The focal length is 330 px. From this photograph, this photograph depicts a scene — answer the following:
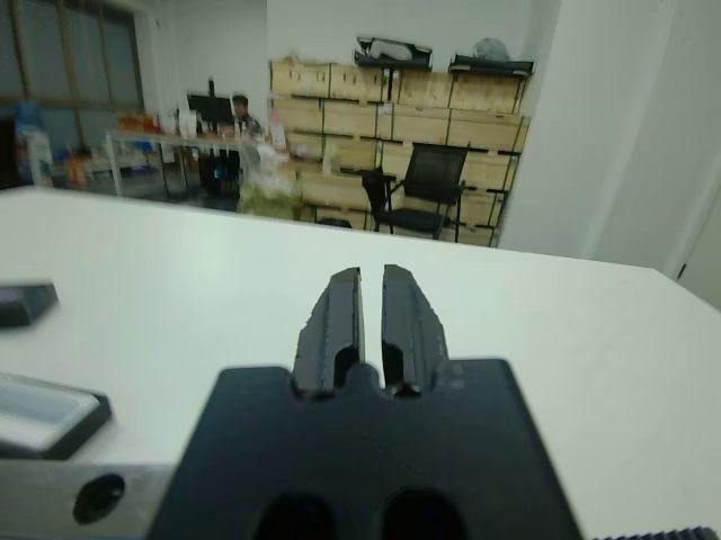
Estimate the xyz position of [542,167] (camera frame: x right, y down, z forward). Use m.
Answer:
(1.149, -0.823, 2.255)

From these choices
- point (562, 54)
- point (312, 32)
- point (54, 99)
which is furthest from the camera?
point (54, 99)

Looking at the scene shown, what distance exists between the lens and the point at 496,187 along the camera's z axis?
251.5 centimetres

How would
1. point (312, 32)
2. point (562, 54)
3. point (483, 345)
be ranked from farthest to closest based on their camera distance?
point (312, 32) > point (562, 54) > point (483, 345)

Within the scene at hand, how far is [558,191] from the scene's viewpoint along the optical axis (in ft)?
7.476

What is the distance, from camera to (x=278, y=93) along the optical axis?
2.783 meters

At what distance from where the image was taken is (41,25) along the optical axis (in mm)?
3209

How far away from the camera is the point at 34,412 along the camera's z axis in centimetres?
20.5

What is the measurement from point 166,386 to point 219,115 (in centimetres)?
417.2

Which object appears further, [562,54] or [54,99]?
[54,99]

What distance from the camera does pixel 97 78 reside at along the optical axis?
12.654ft

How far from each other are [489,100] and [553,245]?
3.781 ft

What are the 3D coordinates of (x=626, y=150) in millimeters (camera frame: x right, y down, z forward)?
(1548, -844, 2011)

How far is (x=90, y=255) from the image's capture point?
45.5cm

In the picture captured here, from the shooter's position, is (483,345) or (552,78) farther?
(552,78)

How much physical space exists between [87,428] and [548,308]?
0.466 m

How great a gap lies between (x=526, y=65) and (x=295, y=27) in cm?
200.1

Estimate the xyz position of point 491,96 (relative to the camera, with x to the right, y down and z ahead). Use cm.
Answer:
(86.6, -139.9, 241.9)

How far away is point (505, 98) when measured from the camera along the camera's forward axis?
2.407m

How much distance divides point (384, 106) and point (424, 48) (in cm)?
48.3

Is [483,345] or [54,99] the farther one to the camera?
[54,99]

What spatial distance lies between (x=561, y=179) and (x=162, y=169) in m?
3.955

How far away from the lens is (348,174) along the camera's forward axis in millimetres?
2594
